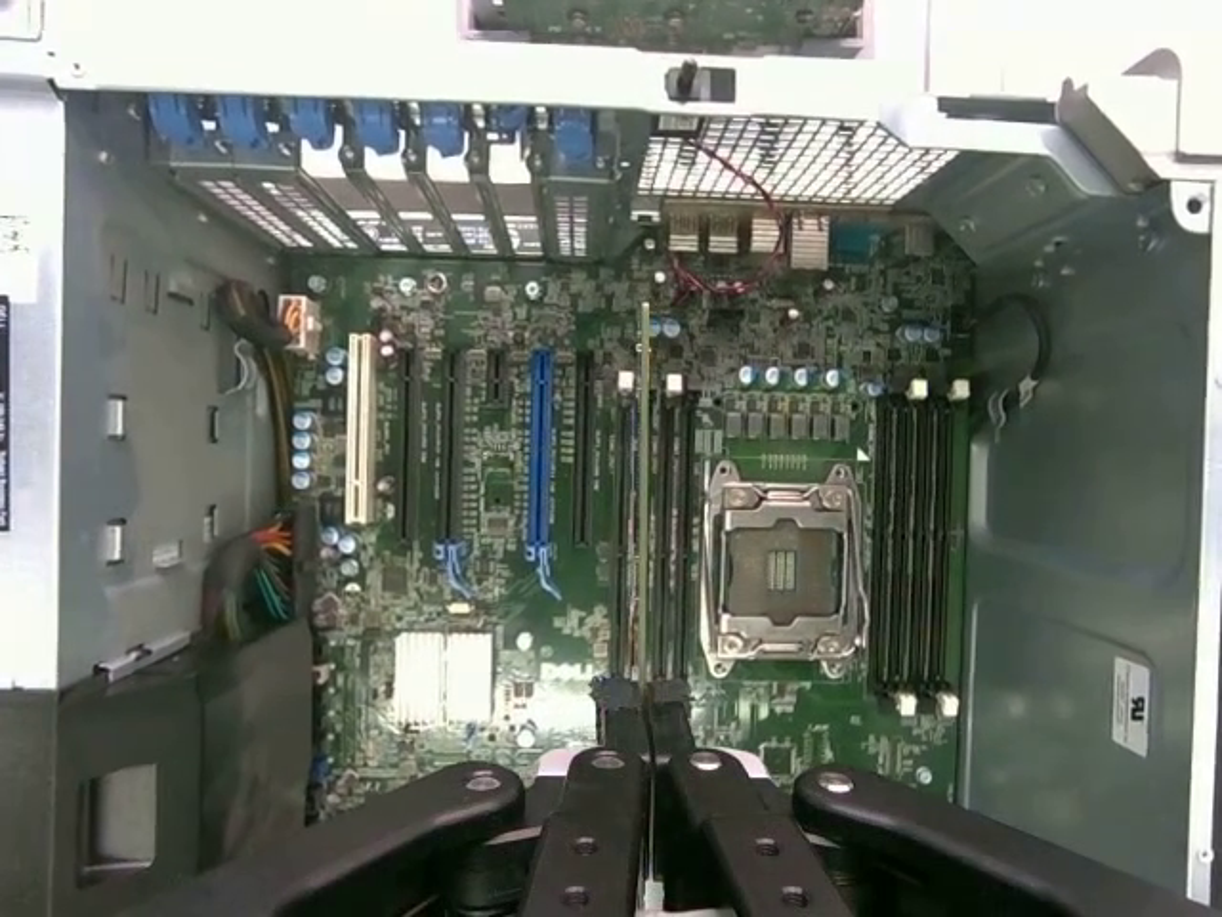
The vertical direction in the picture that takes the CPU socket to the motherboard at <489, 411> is up.
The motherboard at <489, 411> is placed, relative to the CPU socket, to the left in this shot.
